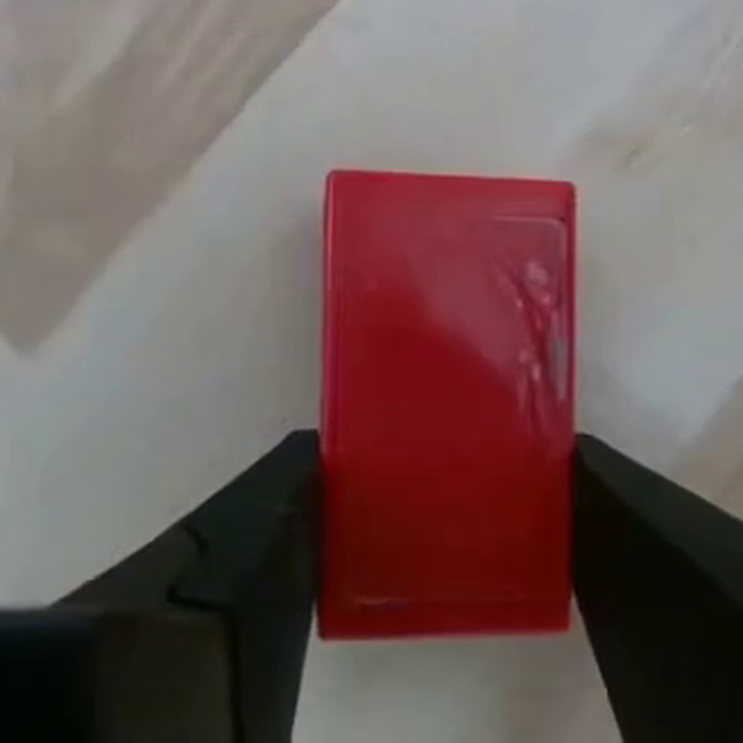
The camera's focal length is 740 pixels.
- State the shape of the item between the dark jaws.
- A rectangle, taller than wide
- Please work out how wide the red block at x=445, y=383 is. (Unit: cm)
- Probably around 3.3 centimeters.
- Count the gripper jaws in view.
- There are two gripper jaws in view.
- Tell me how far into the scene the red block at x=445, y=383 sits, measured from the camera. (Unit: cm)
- Maybe 9.4 centimeters.
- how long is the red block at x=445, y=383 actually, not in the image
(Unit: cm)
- I'd guess 5.8 centimeters.
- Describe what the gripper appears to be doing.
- The gripper appears to be grasping or lining up to grasp a glossy red object between its jaws.
